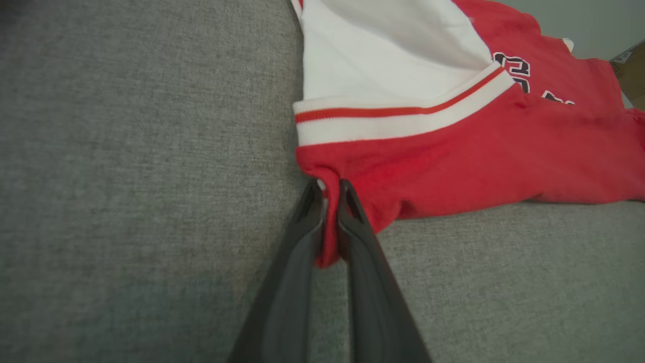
Prompt: Does the photo show a red cloth?
Response: yes

